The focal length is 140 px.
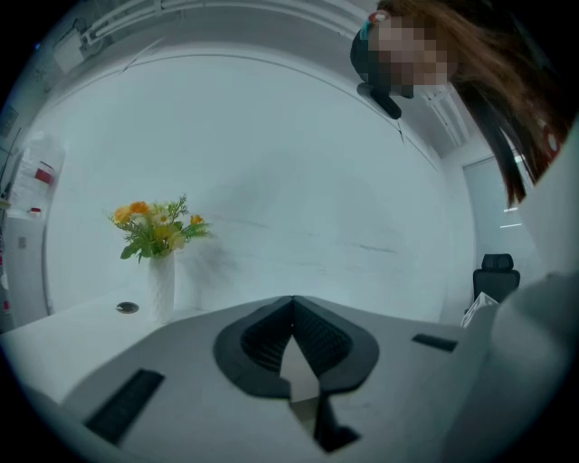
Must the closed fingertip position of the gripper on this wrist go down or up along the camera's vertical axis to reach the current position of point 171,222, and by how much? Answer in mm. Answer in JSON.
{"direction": "up", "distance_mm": 71}

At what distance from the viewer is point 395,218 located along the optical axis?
663mm

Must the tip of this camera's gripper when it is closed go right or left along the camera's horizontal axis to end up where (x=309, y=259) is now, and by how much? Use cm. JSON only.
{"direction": "right", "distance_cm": 6.5}

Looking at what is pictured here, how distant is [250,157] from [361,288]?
0.71 m

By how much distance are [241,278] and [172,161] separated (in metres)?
0.48

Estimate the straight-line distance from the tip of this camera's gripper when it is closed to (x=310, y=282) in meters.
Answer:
0.40

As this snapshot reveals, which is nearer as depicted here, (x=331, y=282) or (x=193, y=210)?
(x=193, y=210)

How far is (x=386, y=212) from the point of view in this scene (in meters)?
0.64

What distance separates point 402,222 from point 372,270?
1.265 ft

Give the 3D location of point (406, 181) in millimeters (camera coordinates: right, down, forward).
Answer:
(824, -348, 756)

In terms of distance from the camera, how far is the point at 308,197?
50.7 centimetres

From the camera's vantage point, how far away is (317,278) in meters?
0.48

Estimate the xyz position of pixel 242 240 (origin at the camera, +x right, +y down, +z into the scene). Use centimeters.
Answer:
(-15.2, 3.3, 42.1)

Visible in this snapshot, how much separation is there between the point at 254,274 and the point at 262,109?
687 millimetres

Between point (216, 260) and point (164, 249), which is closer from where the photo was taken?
point (164, 249)

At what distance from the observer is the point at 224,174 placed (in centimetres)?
42.2

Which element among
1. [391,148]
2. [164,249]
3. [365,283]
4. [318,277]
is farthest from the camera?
[391,148]

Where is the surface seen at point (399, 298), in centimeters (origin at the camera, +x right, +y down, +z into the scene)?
(65.2, 40.7, 63.0)

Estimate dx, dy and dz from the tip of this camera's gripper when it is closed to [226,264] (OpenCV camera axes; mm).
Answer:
(-205, 53, 289)

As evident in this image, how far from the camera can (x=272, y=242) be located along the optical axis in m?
0.45

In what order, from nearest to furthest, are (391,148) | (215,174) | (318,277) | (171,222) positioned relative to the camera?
(171,222)
(215,174)
(318,277)
(391,148)

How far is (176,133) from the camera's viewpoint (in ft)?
1.22

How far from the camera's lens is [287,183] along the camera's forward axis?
0.49m

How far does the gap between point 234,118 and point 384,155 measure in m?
0.88

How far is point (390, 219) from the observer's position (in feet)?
2.12

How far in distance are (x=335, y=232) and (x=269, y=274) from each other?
0.977 ft

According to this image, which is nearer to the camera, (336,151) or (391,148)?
(336,151)
